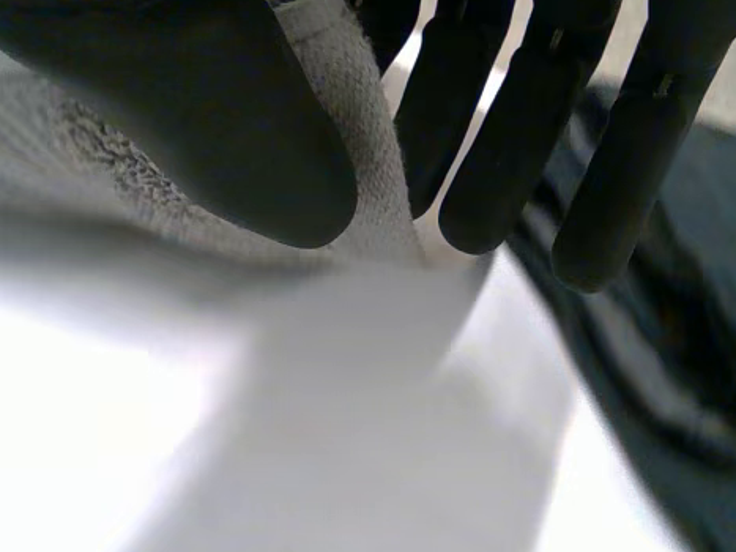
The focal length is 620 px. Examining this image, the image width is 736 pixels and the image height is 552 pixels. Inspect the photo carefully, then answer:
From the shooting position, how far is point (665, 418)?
0.618ft

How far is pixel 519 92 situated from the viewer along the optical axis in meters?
0.127

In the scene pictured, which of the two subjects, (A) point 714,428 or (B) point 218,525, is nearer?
(B) point 218,525

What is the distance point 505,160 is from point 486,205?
1.0 centimetres

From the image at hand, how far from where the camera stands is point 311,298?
0.201 m

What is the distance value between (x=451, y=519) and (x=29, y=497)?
9.4 centimetres

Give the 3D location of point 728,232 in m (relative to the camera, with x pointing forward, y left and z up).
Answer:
(0.206, -0.123, 0.015)

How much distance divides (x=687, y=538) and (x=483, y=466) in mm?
62

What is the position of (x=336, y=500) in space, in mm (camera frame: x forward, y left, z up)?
(147, 7, -53)

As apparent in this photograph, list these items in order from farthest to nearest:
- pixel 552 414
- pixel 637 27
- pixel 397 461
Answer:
pixel 637 27
pixel 552 414
pixel 397 461

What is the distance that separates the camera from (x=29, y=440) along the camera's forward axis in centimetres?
13.3

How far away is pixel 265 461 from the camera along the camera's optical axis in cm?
14.8

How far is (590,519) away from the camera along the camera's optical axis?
0.550 ft

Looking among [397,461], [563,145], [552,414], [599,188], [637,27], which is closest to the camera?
[599,188]

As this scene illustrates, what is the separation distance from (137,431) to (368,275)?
103mm

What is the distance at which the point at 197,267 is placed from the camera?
189mm

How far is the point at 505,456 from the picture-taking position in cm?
17.7

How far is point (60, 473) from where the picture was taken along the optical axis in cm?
13.0

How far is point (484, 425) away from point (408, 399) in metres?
0.024

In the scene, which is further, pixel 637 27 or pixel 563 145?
pixel 637 27

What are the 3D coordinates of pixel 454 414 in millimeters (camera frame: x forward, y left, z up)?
(184, -26, -41)

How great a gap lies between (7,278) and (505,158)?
0.420ft

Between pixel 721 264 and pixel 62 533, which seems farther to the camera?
pixel 721 264
